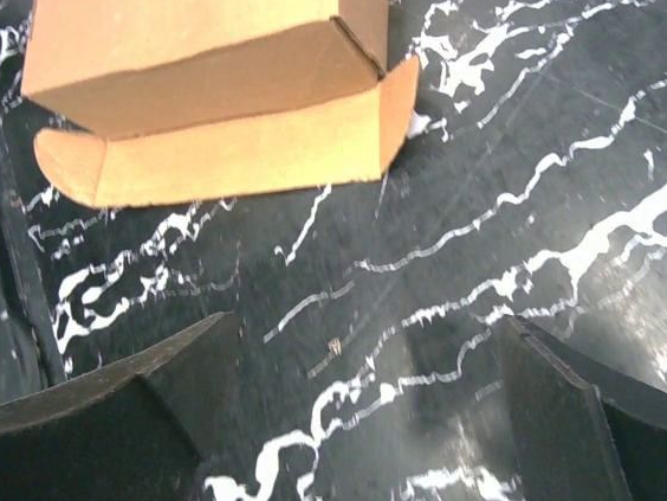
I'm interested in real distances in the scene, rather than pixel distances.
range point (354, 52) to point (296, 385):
6 inches
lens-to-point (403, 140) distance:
9 inches
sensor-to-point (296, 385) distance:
10 inches
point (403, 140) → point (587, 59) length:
3 inches
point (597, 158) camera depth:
8 inches
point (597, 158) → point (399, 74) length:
4 inches
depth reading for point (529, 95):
8 inches
